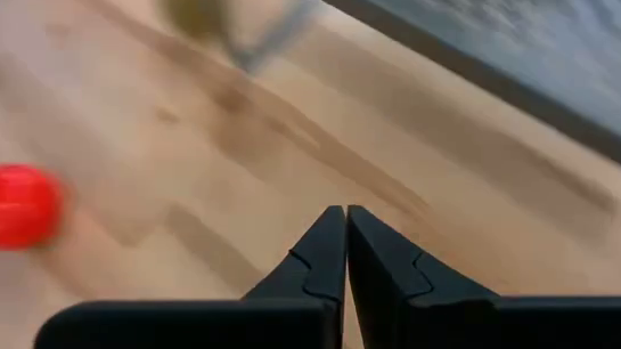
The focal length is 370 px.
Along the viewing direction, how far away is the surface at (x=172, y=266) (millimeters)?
Depth: 239 mm.

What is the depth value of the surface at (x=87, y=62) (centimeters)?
Roughly 30.3 cm from the viewpoint.

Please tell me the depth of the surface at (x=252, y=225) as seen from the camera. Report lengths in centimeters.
The camera is 24.5 cm from the surface at (x=252, y=225).

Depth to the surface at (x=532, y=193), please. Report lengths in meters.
About 0.237 m.

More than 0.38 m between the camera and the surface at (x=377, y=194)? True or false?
false

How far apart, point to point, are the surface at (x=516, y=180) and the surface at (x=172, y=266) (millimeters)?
Estimated: 229 mm.

